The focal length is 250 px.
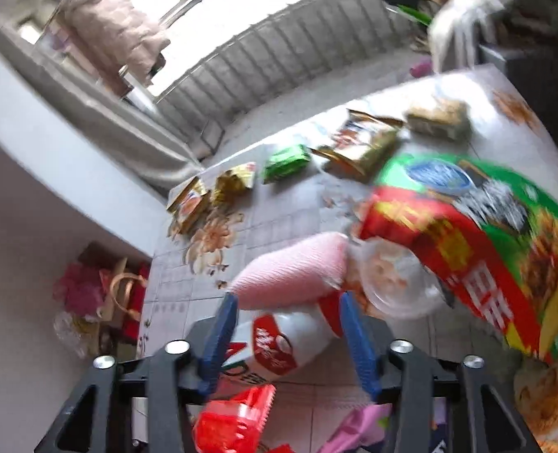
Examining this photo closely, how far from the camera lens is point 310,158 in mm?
357

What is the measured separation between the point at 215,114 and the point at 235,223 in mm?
1900

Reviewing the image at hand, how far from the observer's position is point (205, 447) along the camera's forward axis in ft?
0.399

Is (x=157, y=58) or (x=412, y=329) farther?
(x=157, y=58)

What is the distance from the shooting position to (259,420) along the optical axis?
0.128 m

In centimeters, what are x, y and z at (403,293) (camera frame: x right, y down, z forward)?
(10.7, 5.7, 19.6)

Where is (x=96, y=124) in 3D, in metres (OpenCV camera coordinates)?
(-0.841, -0.476, 0.875)

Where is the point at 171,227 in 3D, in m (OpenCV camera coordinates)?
(-0.223, 0.001, 0.495)

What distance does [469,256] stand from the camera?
10.9 centimetres

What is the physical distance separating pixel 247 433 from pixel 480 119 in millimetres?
403

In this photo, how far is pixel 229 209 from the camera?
0.406 m

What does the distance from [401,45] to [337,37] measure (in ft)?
1.580

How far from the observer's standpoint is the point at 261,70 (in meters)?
1.656

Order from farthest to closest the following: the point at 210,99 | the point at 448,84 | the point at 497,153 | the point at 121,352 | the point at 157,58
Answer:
the point at 210,99, the point at 157,58, the point at 121,352, the point at 448,84, the point at 497,153

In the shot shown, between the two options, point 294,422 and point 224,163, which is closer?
point 294,422

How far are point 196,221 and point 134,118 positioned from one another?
3.325 ft

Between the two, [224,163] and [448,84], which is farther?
[224,163]

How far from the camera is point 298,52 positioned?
1524 mm

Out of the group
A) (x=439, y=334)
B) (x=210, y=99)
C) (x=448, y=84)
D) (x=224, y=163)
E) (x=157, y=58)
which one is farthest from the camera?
(x=210, y=99)

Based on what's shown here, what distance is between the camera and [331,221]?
0.282 meters

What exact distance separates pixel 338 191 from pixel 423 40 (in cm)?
180.3

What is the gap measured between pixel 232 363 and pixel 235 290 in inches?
2.48

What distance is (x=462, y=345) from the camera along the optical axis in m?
0.143
